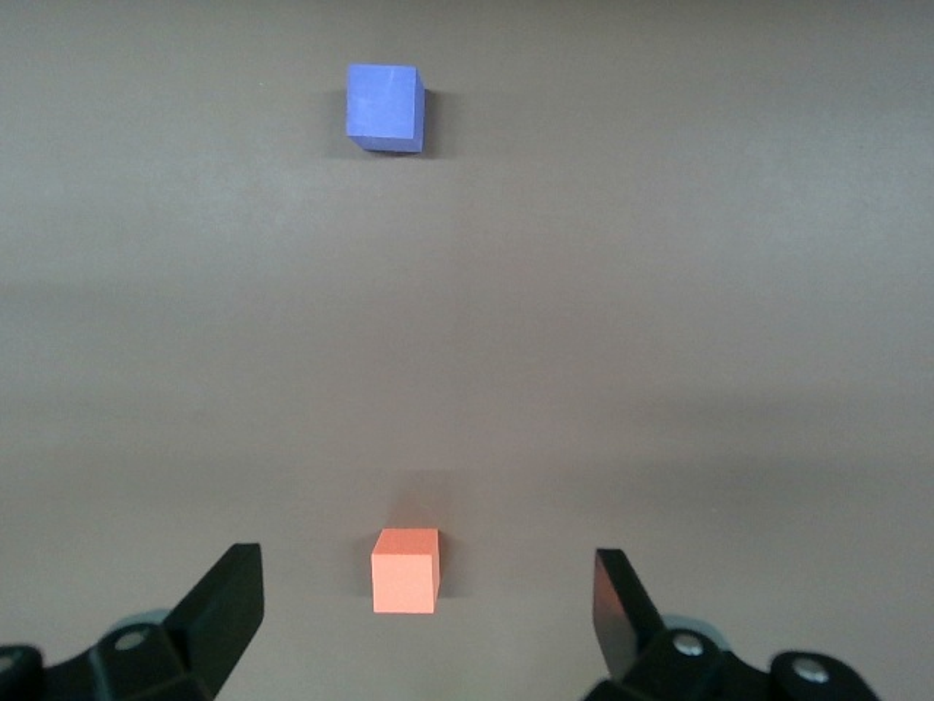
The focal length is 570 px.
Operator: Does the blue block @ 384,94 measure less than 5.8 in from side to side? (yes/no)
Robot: yes
